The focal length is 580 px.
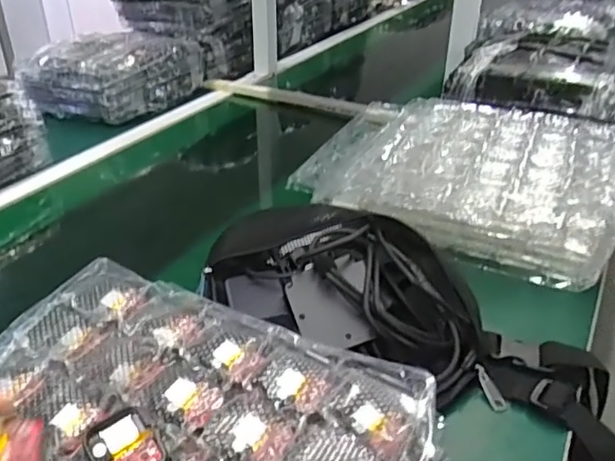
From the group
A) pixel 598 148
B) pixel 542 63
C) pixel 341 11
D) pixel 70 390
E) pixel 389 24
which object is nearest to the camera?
pixel 70 390

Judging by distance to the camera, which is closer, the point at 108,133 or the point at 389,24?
the point at 108,133

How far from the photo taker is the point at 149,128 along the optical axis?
1108mm

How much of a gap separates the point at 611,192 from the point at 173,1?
0.957 metres

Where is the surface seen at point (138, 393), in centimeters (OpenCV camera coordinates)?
(-10.6, 10.3, 35.6)

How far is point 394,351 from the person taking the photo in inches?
20.80

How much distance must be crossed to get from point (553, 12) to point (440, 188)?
86.3cm

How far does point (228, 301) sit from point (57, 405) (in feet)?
0.672

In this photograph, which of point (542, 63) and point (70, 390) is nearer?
point (70, 390)

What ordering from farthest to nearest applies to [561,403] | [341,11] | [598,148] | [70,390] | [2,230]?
[341,11] > [2,230] > [598,148] > [561,403] > [70,390]

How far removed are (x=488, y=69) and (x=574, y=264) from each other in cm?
49.3

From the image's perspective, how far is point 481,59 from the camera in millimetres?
1023

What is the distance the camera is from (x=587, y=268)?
2.023 feet

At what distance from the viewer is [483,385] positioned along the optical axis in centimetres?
50.8

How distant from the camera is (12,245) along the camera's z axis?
0.880m

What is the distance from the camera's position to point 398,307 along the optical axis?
552mm

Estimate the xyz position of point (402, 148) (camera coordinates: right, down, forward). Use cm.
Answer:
(11.8, -10.2, 72.8)

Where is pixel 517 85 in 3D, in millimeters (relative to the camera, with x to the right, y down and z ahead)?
(344, -238, 971)

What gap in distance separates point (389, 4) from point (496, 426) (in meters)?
1.855

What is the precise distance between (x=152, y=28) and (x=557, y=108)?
2.822 ft

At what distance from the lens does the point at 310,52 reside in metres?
1.632

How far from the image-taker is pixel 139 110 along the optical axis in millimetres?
1083

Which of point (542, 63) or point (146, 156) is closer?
point (542, 63)
